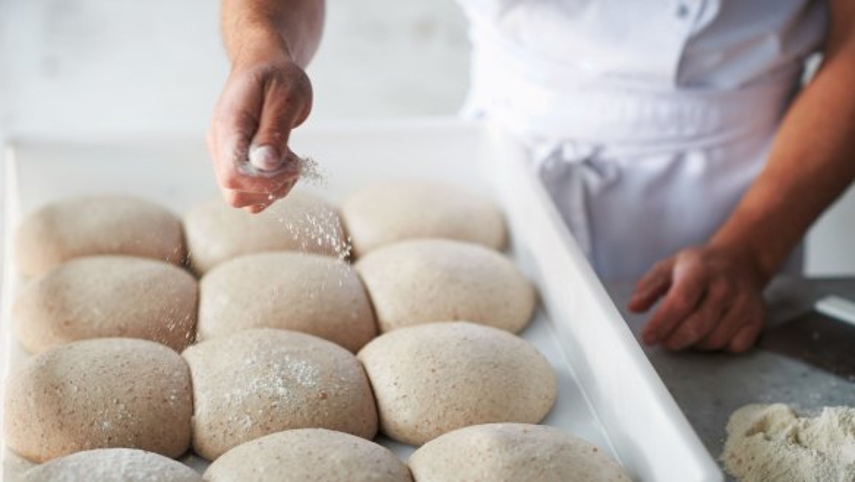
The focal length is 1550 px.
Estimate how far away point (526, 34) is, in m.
1.292
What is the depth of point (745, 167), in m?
1.361
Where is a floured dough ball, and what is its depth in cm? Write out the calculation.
Pixel: (513, 456)
Edges: (413, 456), (618, 465)
Apparent size = √((618 - 413)² + (465 - 456)²) = 205 px
Actual size ≈ 12.5 cm
Depth = focal length × actual size / apparent size = 1550 × 12.5 / 205 = 94.5 cm
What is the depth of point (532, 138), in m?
1.365
